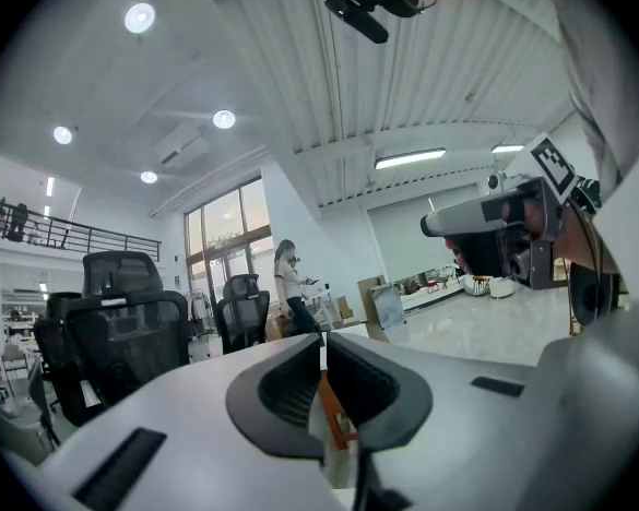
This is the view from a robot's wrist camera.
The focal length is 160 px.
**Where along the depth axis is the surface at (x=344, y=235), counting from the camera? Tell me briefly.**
3.97 metres or so.

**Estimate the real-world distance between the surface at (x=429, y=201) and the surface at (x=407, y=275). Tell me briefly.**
Straight line: 2.11 metres.

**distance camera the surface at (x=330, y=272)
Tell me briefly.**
Roughly 3.88 metres.

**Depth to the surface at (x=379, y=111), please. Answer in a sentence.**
The surface at (x=379, y=111) sits about 1.58 metres away.

